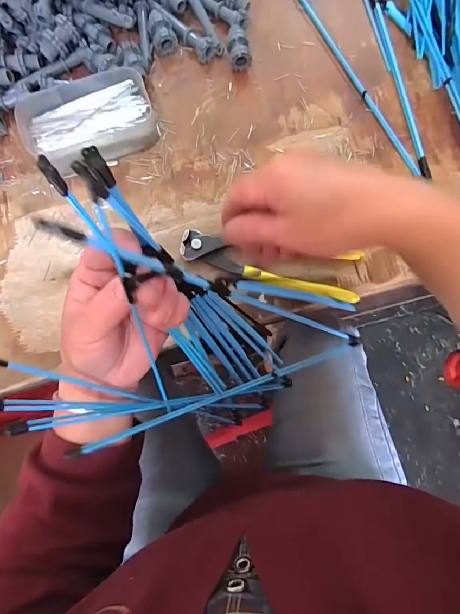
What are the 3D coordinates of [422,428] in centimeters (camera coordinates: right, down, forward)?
(57.3, 36.3, 107.8)

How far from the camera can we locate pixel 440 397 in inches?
42.16

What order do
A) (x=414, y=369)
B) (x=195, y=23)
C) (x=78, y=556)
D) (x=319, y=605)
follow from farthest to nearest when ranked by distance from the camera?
(x=414, y=369), (x=195, y=23), (x=78, y=556), (x=319, y=605)

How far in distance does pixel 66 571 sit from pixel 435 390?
1094 millimetres

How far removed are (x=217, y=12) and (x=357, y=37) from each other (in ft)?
0.490

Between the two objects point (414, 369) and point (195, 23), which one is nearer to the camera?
point (195, 23)

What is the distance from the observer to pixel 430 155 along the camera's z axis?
360mm

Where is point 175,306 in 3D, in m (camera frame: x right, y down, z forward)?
(-0.034, -0.001, 0.226)

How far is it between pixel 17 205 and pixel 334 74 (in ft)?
1.131

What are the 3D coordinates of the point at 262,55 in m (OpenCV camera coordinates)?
(0.034, -0.263, 0.378)

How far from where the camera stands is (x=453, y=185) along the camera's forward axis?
13.84 inches

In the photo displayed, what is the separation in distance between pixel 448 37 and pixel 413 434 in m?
1.037

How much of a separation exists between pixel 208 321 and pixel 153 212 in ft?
0.402

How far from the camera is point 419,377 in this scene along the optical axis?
1097 millimetres

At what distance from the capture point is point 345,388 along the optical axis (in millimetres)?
454

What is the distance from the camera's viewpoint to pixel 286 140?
1.185ft

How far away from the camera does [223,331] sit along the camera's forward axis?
323 millimetres

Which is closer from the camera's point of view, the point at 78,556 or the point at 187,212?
the point at 78,556

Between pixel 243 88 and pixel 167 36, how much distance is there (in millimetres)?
89

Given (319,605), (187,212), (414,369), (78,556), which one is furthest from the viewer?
(414,369)

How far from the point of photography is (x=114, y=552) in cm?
30.0

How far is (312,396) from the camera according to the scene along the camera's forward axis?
0.467m
